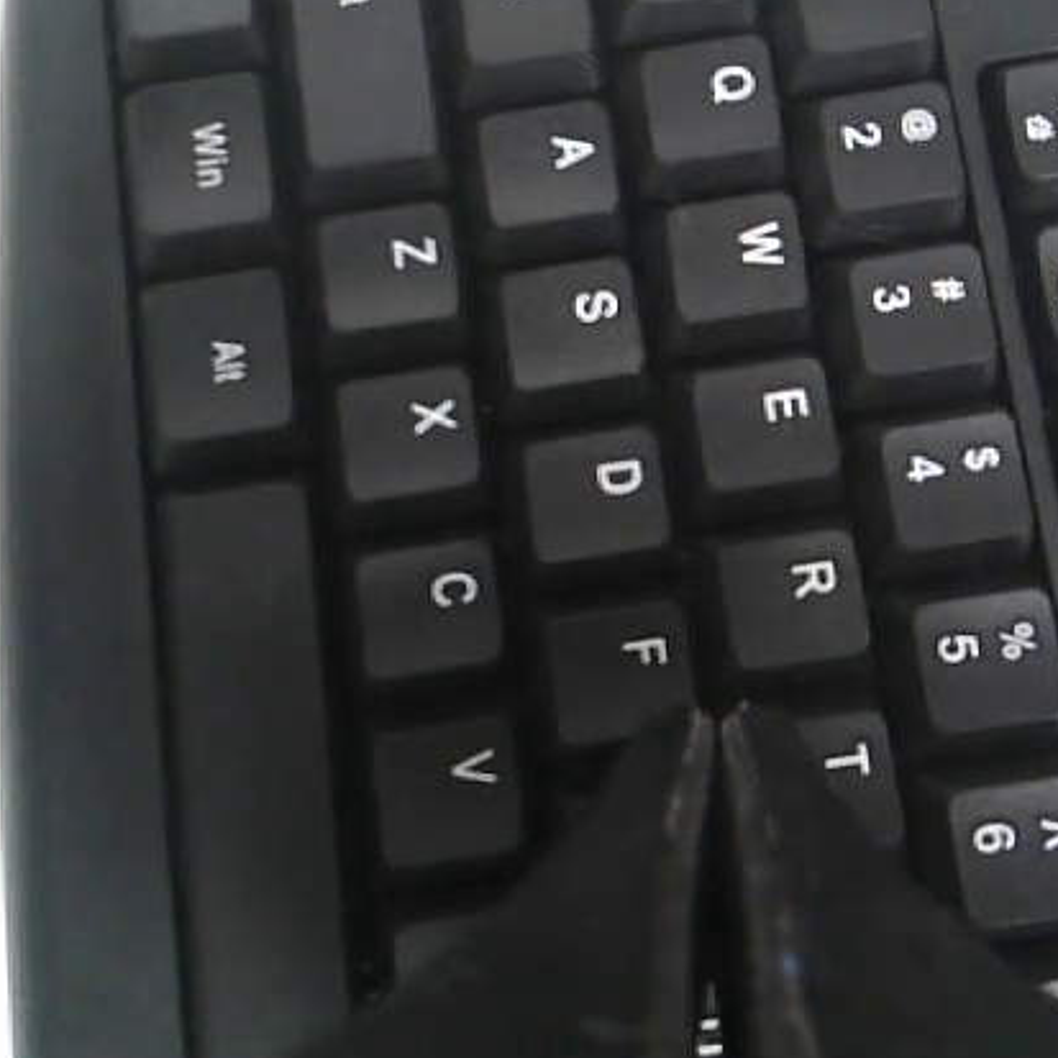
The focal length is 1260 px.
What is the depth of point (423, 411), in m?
0.136
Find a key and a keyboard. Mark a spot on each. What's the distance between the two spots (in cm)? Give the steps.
Key: at (198, 142), depth ≈ 14.3 cm
Keyboard: at (539, 347), depth ≈ 13.7 cm
Difference across the image ≈ 4.5 cm
Depth difference = 14.3 − 13.7 = 0.6 cm
Distance = √(difference across the image² + depth difference²) = √(4.5² + 0.6²) = 4.5 cm
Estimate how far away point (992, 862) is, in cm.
12.7
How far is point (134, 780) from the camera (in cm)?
13.3
